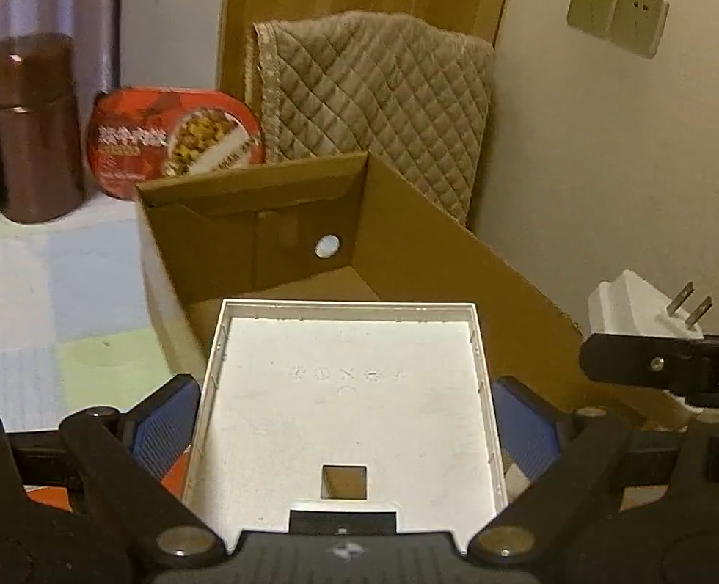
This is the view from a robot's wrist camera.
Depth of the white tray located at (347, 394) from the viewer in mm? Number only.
153
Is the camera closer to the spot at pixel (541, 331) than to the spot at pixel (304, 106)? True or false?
true
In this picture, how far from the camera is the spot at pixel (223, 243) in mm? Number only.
455
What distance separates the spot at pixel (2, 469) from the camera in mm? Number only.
71
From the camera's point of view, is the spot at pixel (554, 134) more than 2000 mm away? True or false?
false
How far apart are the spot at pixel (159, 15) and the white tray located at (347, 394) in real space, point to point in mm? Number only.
964
